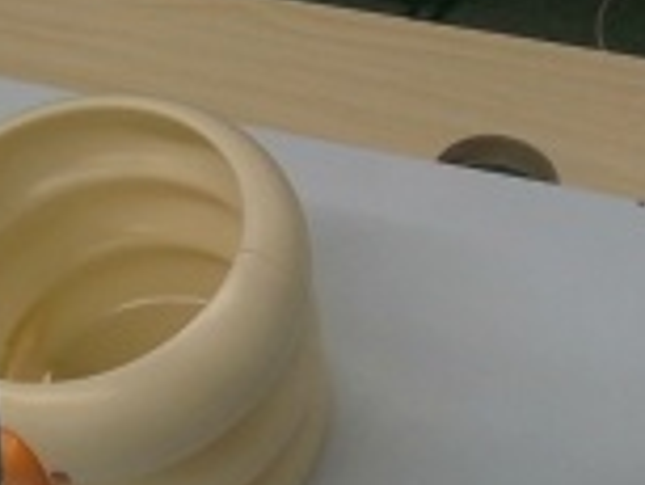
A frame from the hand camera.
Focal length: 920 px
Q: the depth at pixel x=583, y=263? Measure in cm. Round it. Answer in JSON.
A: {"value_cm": 31}
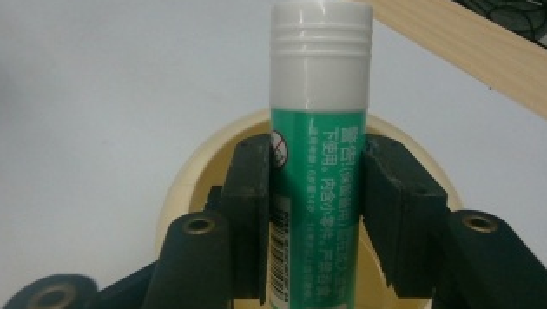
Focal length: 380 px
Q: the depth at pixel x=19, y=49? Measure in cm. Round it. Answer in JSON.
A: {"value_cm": 30}
